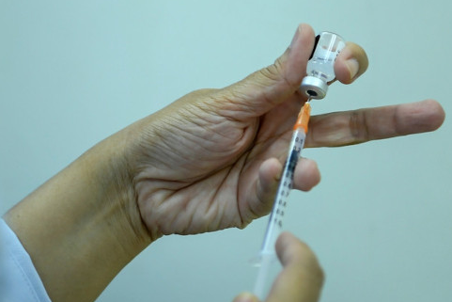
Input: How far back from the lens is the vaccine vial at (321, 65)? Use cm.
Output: approximately 51.2 cm
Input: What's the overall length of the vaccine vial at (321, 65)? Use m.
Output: approximately 0.038 m
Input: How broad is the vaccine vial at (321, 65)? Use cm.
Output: approximately 1.6 cm
